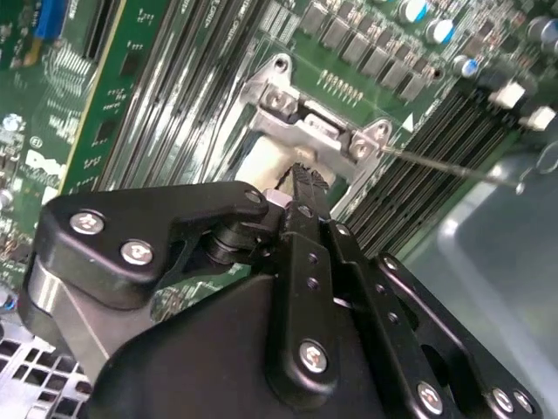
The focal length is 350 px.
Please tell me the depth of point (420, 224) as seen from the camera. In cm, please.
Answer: Point (420, 224) sits about 19.1 centimetres away.
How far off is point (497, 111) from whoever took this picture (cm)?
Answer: That's 14.8 centimetres.
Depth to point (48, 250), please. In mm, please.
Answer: Estimated at 65 millimetres.
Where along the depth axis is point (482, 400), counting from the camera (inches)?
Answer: Its depth is about 3.1 inches.
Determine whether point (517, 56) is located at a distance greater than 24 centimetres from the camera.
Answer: no
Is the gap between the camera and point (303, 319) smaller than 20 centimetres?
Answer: yes
